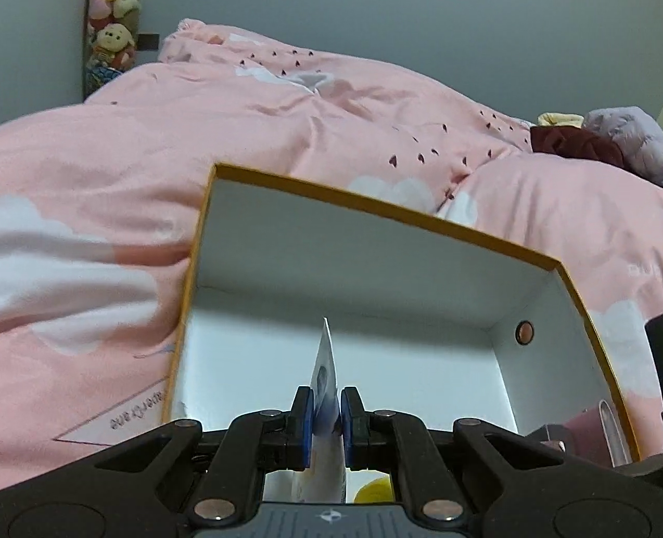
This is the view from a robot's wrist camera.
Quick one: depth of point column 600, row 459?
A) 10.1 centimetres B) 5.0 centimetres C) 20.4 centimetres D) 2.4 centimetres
C)

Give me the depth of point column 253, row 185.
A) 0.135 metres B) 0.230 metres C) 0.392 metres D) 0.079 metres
B)

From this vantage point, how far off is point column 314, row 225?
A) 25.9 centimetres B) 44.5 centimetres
A)

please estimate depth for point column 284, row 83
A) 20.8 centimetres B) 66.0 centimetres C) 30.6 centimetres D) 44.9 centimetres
B)

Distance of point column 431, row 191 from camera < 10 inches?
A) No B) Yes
A)

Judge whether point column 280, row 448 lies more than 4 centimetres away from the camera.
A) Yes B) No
A)

